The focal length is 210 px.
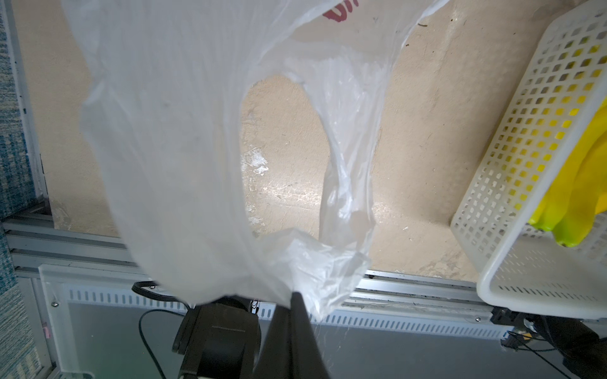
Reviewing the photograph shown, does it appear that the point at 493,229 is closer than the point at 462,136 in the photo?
Yes

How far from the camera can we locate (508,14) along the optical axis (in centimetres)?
24.4

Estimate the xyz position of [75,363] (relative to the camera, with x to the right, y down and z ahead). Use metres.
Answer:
(-0.398, 0.307, 0.386)

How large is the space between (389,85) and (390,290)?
31.9 cm

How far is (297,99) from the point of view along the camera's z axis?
262mm

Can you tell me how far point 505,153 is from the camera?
0.837 feet

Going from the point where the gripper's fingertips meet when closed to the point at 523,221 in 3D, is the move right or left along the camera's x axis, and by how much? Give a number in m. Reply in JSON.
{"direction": "right", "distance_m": 0.234}

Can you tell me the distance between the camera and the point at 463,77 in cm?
26.4

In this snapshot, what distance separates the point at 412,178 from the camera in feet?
1.00

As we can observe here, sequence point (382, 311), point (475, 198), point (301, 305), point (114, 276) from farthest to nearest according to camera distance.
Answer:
point (382, 311) > point (114, 276) > point (475, 198) > point (301, 305)

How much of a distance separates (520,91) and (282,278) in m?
0.35

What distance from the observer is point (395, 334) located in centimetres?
41.4

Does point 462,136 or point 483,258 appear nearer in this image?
point 483,258

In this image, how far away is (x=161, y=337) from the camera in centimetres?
37.8

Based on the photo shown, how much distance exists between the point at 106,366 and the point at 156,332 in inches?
5.16

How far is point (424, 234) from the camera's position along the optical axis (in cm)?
34.0

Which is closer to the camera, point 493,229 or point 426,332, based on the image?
point 493,229

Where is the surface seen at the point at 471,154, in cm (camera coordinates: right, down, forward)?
(25.2, -3.9, 29.8)

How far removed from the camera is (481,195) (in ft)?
0.90

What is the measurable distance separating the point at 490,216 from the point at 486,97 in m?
0.14

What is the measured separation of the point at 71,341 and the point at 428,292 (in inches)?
25.05

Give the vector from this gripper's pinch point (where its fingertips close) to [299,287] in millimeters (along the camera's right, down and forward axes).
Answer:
(4, 9, 35)

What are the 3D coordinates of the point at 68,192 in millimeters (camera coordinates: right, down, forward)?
(-304, 11, 285)

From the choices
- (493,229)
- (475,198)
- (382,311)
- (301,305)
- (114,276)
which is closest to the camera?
(301,305)

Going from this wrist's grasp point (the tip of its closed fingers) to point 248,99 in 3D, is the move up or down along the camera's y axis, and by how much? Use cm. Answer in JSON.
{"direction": "up", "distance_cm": 14.8}

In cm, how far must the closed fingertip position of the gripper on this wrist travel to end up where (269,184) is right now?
21.1
